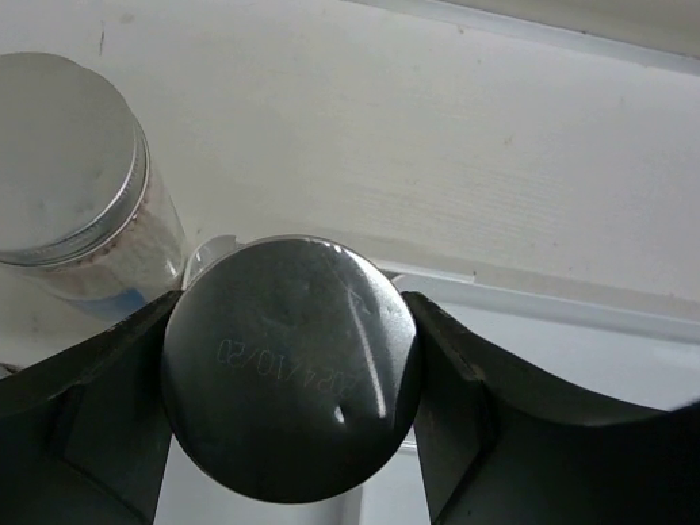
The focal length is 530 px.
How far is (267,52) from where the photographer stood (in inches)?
12.53

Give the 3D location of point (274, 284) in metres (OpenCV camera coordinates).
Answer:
(-0.017, 0.005, 0.116)

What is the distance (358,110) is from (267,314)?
0.231 m

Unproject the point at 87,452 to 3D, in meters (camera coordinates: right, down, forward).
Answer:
(-0.043, 0.031, 0.085)

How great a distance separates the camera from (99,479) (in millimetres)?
89

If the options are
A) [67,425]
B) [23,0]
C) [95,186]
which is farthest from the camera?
[23,0]

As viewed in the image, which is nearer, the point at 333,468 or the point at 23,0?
the point at 333,468

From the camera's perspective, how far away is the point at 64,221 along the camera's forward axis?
129mm

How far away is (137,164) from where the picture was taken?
13.8 centimetres

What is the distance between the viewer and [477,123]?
1.092ft

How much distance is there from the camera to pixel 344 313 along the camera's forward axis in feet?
0.379

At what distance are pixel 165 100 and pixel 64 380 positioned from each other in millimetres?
251

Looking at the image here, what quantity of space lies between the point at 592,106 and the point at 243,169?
232 mm

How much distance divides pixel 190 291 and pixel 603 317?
0.263 m

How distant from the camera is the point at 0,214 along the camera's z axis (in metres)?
0.126

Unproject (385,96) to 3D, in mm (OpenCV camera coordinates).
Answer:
(21, -103, 325)

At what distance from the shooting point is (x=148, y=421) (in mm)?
114

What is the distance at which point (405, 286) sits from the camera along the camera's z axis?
0.931 ft

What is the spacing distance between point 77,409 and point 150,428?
0.123 feet

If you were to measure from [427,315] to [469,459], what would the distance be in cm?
4.2

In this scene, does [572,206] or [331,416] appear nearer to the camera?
[331,416]

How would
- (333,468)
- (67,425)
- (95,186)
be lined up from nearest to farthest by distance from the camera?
(67,425) → (333,468) → (95,186)

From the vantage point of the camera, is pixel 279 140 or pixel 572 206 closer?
pixel 279 140
